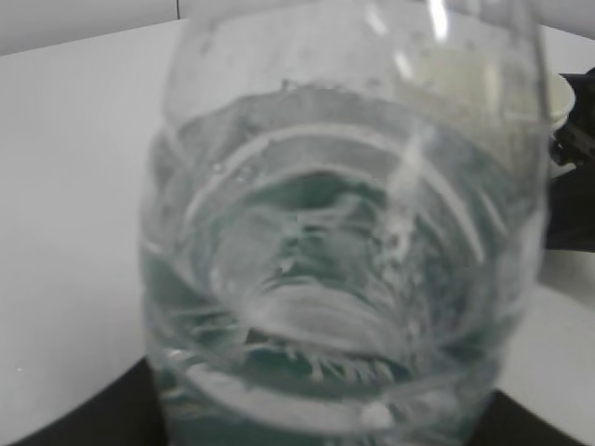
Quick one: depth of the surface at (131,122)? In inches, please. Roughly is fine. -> 12 in
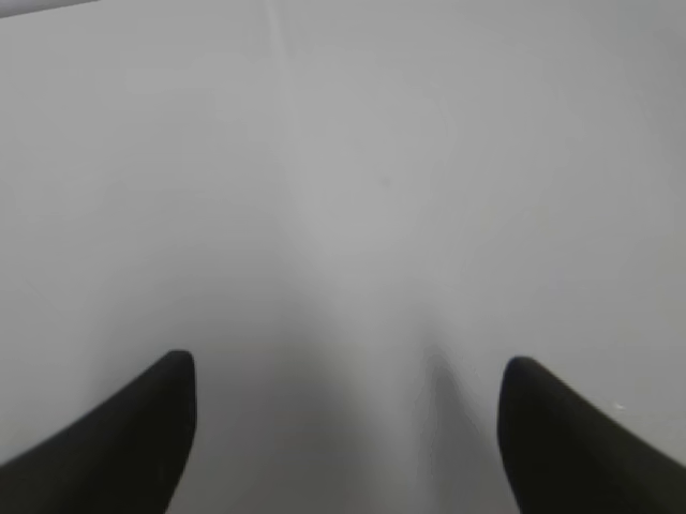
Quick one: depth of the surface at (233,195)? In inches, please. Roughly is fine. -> 9 in
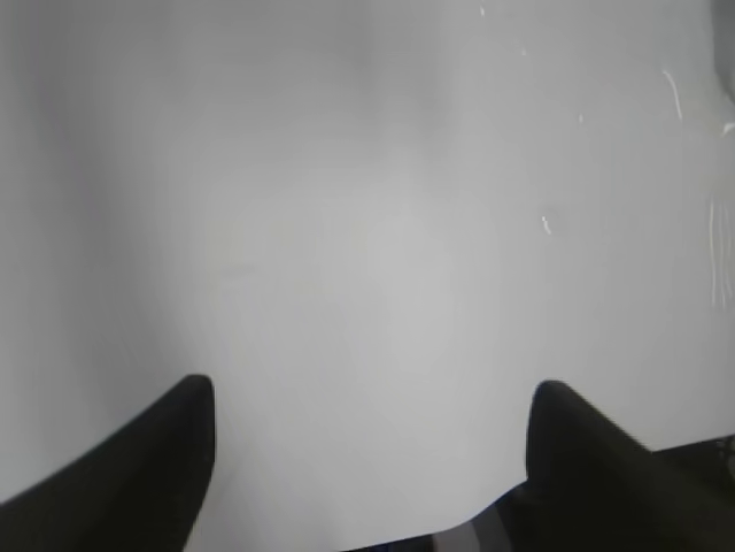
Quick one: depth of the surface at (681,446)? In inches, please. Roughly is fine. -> 11 in
